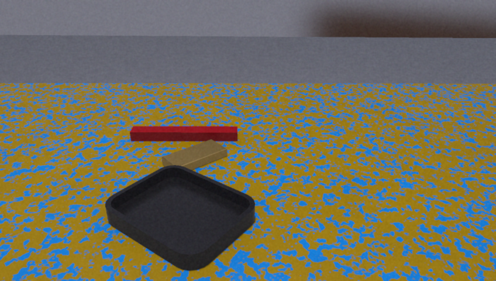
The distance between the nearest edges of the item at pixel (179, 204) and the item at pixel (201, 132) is 8.9cm.
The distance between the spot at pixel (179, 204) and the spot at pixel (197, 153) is 9.2cm.
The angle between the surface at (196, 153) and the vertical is 90°.
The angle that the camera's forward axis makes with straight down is 62°.
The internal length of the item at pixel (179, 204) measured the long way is 11.1cm.
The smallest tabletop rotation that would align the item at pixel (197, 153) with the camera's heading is 49°.
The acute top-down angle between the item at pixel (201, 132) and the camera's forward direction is 88°.
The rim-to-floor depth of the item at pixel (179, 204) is 1.2cm.
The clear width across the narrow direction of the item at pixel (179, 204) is 8.7cm.
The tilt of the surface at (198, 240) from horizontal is 0°.
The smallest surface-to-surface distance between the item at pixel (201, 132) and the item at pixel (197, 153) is 1.4cm.
